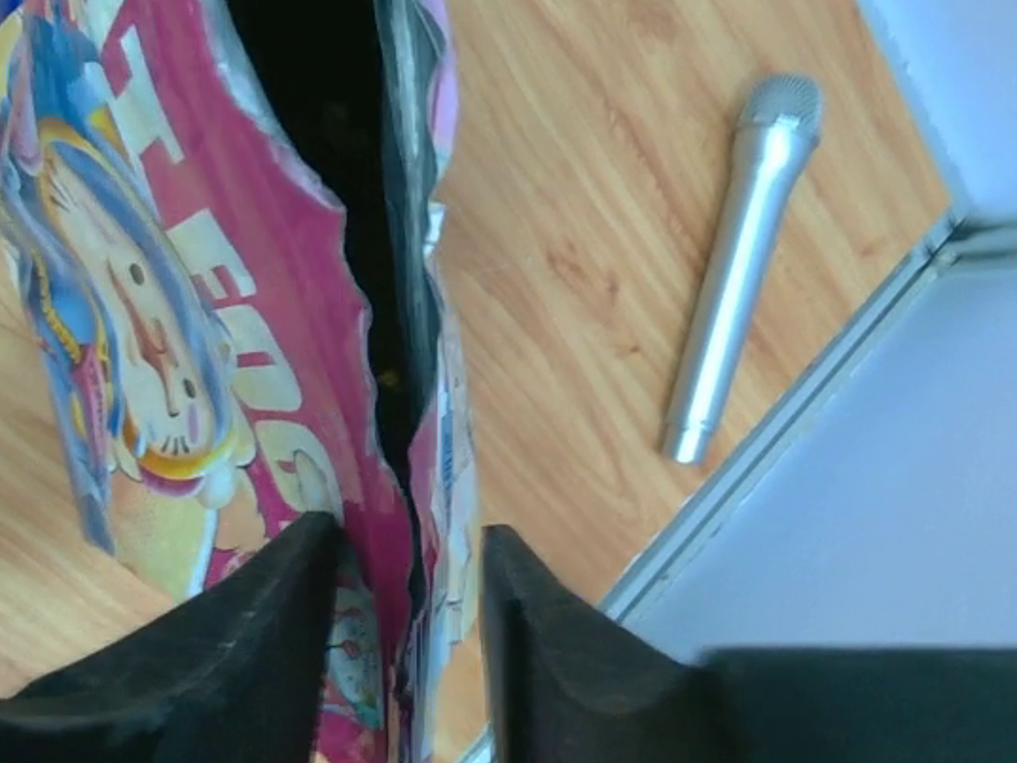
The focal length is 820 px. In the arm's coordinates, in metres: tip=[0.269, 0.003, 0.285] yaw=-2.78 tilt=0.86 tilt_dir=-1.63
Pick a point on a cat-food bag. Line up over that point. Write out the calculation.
Cat-food bag: at (218, 144)
Spot straight below the gripper: (190, 422)
Error right in the picture ≈ -0.032 m (measured in the arm's xy plane; from this camera angle, the point appears right of the landing spot)
Error up in the picture ≈ 0.066 m
Picture right, in the arm's axes = (cos(yaw), sin(yaw)) = (cos(-2.78), sin(-2.78)) = (-0.935, -0.354)
Picture up, in the arm's axes = (-sin(yaw), cos(yaw)) = (0.354, -0.935)
Move = error right * picture right + error up * picture up = -0.032 * (-0.935, -0.354) + 0.066 * (0.354, -0.935) = (0.053, -0.050) m
Target = tip + move = (0.269, 0.003) + (0.053, -0.050) = (0.322, -0.047) m
Length of the move = sqrt(0.053^2 + (-0.050)^2) = 0.073 m
Already lined up (within 0.02 m)? 0.073 >= 0.02, so no
